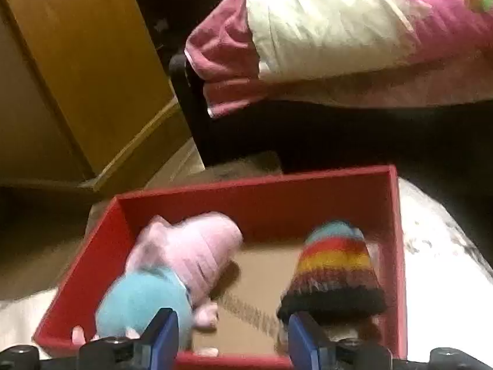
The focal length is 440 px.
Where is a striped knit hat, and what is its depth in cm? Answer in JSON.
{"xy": [333, 284], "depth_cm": 29.8}
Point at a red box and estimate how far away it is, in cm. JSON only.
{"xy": [281, 207], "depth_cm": 39.9}
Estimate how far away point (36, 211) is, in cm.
111.7
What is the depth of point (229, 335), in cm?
35.7
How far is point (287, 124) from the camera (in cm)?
53.6
